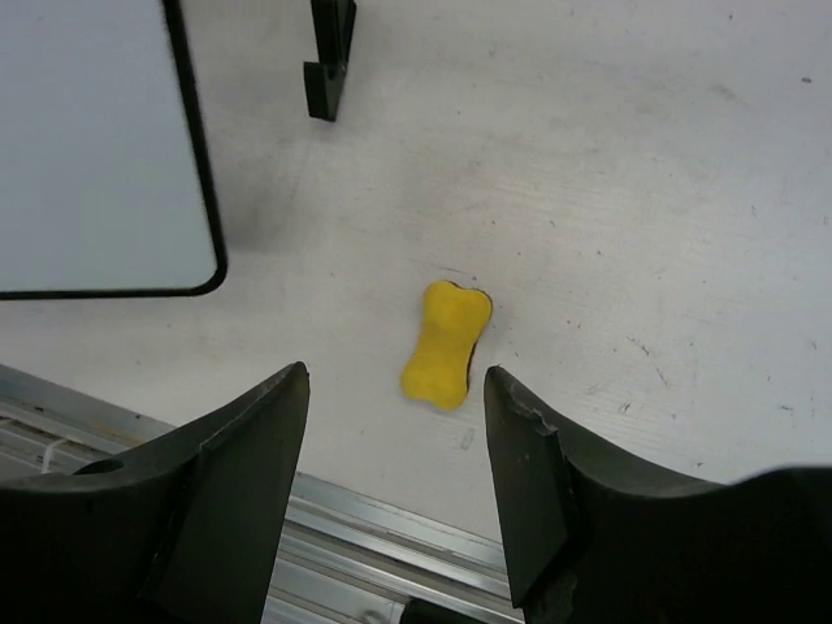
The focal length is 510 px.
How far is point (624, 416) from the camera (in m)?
0.296
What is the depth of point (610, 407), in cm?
29.8
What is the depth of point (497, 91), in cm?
29.8
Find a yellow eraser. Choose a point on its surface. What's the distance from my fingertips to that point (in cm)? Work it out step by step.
Where the fingertips would meet: pixel (394, 376), depth ≈ 14.9 cm
Yellow eraser: pixel (446, 342), depth ≈ 29.8 cm
Ahead = object depth - fingertip depth = 29.8 - 14.9 = 14.9 cm
Right of the fingertips ≈ 2.4 cm
Down from the fingertips ≈ -0.3 cm
Straight-line distance = √(ahead² + right² + down²) = √(14.9² + 2.4² + (-0.3)²) = 15.1 cm
